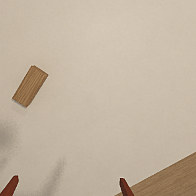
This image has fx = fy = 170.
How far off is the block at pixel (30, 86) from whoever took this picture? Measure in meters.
0.365
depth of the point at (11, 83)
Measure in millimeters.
393
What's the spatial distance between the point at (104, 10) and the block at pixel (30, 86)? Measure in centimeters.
23.4
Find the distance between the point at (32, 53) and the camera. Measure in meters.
0.385
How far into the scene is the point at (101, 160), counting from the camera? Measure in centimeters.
46.6
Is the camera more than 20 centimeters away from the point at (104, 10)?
Yes
